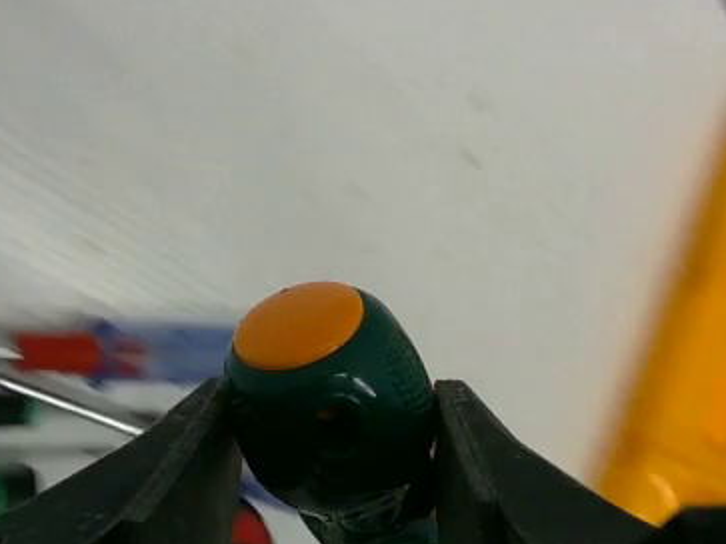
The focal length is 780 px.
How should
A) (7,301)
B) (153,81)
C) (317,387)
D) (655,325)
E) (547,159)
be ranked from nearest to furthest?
(317,387) < (7,301) < (153,81) < (547,159) < (655,325)

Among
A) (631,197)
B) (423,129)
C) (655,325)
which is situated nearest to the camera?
(423,129)

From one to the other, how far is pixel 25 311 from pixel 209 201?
0.076m

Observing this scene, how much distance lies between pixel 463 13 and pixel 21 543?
34.0 cm

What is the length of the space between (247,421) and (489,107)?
0.934 feet

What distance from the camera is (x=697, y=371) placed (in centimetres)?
46.2

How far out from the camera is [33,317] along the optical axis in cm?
25.1

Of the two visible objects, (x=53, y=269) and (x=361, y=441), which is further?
(x=53, y=269)

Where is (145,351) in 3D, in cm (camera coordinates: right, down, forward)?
(-7.3, 2.7, 26.0)

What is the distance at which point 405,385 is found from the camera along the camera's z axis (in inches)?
5.30

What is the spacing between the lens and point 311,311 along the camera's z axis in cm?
14.1

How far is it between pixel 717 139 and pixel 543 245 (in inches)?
7.82

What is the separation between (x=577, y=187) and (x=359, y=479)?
1.105 feet

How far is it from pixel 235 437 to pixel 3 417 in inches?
5.61

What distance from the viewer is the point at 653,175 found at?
485mm

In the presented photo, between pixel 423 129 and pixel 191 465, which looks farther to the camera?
pixel 423 129

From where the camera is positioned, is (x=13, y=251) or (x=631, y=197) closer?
(x=13, y=251)

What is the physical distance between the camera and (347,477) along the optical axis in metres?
0.131

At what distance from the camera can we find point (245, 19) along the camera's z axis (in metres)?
0.294

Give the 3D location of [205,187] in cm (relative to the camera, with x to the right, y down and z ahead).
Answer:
(-5.8, -3.1, 28.8)

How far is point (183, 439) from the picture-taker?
10.8cm

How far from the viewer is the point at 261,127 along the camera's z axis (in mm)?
302

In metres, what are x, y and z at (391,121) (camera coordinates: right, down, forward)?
(0.012, -0.065, 0.344)
